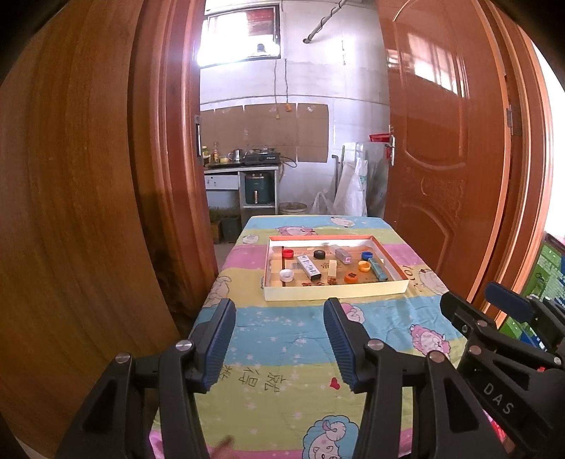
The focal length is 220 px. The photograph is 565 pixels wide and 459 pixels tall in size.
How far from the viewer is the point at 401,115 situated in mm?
873

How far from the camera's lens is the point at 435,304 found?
355 mm

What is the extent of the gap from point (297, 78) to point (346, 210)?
5.069ft

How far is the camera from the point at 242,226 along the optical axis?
2055mm

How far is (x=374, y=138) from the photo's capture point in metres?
1.630

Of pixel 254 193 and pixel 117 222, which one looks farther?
pixel 254 193

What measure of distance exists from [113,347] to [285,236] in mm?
486

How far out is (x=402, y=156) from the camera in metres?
0.968

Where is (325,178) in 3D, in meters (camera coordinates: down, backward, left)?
(-0.734, -2.206, -0.480)

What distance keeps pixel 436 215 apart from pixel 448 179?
0.168 metres

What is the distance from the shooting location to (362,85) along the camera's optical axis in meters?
1.761

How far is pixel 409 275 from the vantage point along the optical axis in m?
0.456

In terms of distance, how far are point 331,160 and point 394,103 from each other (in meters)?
1.263

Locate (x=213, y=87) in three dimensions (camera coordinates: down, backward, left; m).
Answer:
(-1.758, -1.839, 0.740)

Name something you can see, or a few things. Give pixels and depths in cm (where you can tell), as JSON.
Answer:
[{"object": "white cap", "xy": [286, 274], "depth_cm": 46.0}, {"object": "pastel cartoon-sheep cloth", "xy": [300, 339], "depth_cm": 31.6}, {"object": "shallow cardboard box lid", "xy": [335, 292]}, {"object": "red cap", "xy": [287, 252], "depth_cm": 54.5}, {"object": "black cap", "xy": [319, 253], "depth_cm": 52.7}, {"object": "blue lighter", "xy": [378, 269], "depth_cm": 45.9}]

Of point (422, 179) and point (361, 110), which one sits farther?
point (361, 110)

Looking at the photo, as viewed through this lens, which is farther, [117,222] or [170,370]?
[117,222]

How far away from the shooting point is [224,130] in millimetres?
2058
